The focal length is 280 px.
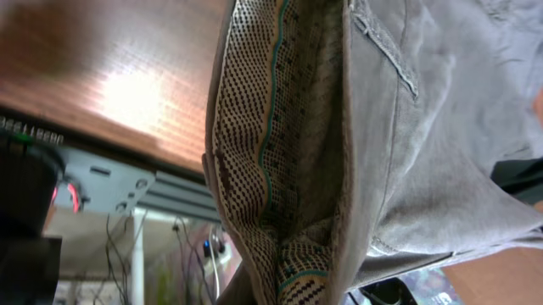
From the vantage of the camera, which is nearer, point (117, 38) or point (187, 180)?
point (117, 38)

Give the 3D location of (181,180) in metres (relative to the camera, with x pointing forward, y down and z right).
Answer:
(0.292, 0.028, -0.097)

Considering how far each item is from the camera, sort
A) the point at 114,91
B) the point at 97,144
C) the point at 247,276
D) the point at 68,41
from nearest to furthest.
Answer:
the point at 247,276
the point at 68,41
the point at 114,91
the point at 97,144

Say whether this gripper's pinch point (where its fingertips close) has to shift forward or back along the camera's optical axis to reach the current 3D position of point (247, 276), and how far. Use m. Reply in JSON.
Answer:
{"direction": "back", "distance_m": 0.029}

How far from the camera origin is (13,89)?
189 millimetres

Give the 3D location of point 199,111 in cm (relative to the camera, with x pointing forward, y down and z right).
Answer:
(24.7, -3.8, -6.5)

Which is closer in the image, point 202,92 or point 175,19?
point 175,19

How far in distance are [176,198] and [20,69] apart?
17.4 cm

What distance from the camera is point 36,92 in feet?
0.64

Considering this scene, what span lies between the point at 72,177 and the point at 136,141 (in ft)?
0.18

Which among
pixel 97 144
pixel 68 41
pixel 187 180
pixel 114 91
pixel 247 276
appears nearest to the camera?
pixel 247 276

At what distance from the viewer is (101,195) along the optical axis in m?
0.25

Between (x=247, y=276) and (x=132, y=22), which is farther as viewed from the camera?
(x=132, y=22)

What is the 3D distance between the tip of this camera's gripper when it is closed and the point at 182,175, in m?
0.22

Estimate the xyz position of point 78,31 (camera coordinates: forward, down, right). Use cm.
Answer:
(17.7, -7.9, -12.6)

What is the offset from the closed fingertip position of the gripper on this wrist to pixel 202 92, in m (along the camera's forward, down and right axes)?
(0.140, -0.085, -0.059)

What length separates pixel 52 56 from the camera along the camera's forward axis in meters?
0.18

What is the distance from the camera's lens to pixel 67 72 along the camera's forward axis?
192mm

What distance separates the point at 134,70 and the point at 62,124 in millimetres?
75

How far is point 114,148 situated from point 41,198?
0.07 m

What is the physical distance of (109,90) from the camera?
0.21 metres

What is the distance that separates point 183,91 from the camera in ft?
0.75

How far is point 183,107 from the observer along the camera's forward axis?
239 mm

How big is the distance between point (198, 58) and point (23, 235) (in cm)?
15.9

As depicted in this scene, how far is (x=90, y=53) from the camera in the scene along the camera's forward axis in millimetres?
188
